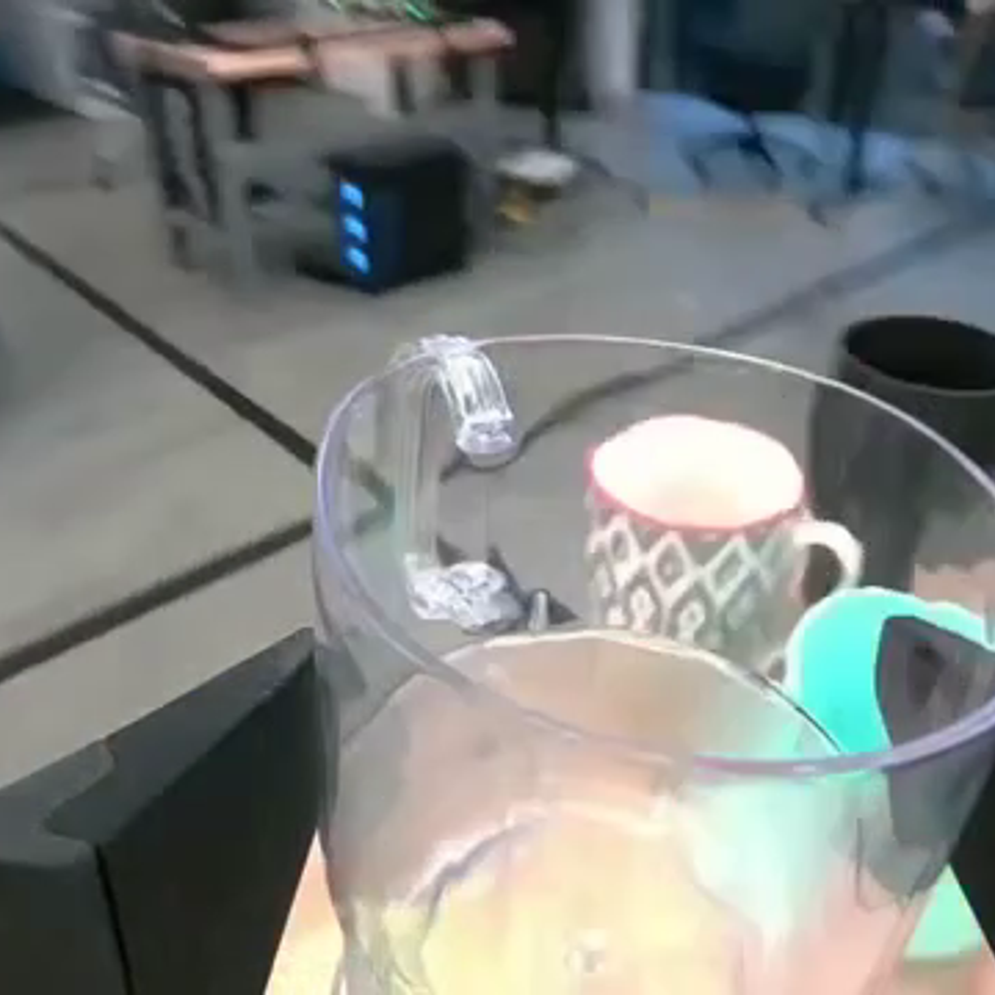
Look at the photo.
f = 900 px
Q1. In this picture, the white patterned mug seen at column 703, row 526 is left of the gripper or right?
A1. Looks like right.

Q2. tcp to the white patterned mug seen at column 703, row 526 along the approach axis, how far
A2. 1.8 cm.

